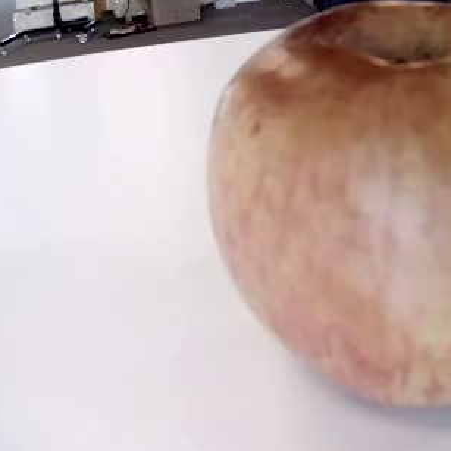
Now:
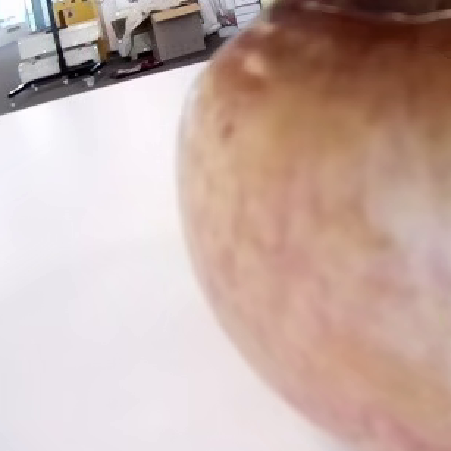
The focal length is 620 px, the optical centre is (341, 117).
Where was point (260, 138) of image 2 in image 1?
[279, 137]
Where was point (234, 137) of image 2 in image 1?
[260, 132]
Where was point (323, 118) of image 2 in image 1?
[325, 129]
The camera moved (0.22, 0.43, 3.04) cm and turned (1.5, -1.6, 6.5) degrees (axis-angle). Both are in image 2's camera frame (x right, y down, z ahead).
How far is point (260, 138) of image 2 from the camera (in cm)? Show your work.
In image 1: (279, 137)
Lens distortion: small
With the camera's turn undone = (279, 137) rotated by (-1.5, 1.6, -6.5) degrees = (300, 159)
Parallax in x = 300 − 260 = 40 px
Pixels from centre = 300 − 341 = -41 px
Depth = (focal length × move right − pixels from centre × move ahead) / parallax = (620 × 0.22 − (-41) × 3.04) / 40 = (136.4 − (-124.64)) / 40 = 261.04 / 40 = 6.5 cm
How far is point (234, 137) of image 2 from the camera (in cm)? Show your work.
In image 1: (260, 132)
Lens distortion: small
With the camera's turn undone = (260, 132) rotated by (-1.5, 1.6, -6.5) degrees = (281, 156)
Parallax in x = 281 − 234 = 47 px
Pixels from centre = 281 − 341 = -60 px
Depth = (focal length × move right − pixels from centre × move ahead) / parallax = (620 × 0.22 − (-60) × 3.04) / 47 = (136.4 − (-182.4)) / 47 = 318.8 / 47 = 6.8 cm
